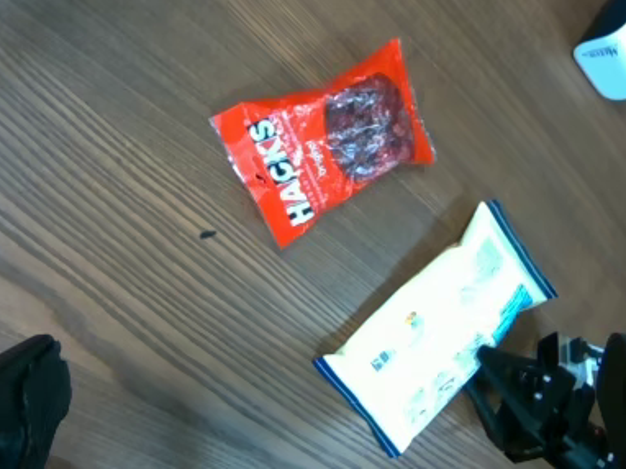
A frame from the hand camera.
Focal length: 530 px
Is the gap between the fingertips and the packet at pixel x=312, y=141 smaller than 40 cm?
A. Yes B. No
A
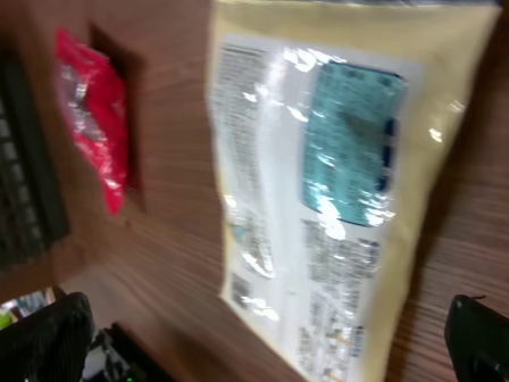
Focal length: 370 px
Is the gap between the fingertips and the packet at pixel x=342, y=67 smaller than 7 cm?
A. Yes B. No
B
